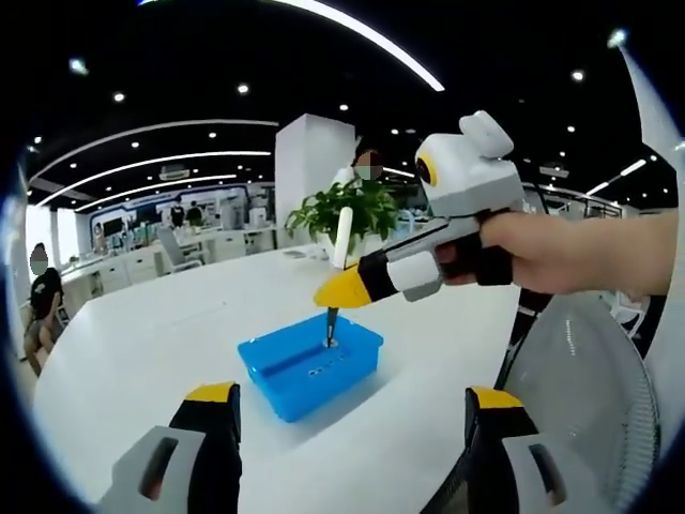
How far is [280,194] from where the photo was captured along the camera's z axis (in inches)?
129.85

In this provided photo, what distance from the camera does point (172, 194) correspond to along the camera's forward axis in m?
3.579

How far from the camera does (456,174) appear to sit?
0.125m

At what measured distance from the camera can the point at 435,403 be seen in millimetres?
239

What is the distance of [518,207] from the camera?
0.421 feet

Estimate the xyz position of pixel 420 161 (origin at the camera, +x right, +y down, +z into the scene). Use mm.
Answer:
(51, -92, 153)

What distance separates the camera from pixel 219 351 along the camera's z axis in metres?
0.330

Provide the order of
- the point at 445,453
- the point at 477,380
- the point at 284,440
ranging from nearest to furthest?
the point at 445,453 < the point at 284,440 < the point at 477,380

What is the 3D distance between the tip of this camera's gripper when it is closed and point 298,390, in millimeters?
126

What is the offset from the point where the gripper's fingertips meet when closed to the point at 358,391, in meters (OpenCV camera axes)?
(0.000, 0.087, 0.152)

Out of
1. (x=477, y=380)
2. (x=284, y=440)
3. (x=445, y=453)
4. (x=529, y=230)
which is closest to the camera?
(x=529, y=230)

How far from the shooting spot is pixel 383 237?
0.787m

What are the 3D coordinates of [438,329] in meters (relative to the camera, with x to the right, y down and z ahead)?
(0.161, 0.097, 0.409)

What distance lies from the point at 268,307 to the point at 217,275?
1.399 feet

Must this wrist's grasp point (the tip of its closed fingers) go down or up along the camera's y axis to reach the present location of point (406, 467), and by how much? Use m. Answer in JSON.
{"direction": "down", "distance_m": 0.123}

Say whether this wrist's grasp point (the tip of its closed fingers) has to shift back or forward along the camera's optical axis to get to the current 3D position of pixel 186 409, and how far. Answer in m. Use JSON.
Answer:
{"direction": "back", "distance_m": 0.055}

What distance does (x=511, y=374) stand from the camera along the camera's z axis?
255 millimetres

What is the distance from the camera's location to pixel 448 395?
9.75 inches

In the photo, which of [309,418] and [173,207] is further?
[173,207]

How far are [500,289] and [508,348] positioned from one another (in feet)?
1.099

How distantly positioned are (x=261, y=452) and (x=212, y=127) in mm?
4361

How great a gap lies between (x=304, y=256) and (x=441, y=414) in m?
0.915

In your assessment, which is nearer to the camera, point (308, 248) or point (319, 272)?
point (319, 272)

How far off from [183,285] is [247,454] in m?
0.742

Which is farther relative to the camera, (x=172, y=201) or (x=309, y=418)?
(x=172, y=201)

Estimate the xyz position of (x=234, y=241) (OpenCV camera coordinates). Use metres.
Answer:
(-1.454, -0.459, 2.423)

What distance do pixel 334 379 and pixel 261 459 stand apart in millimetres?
130
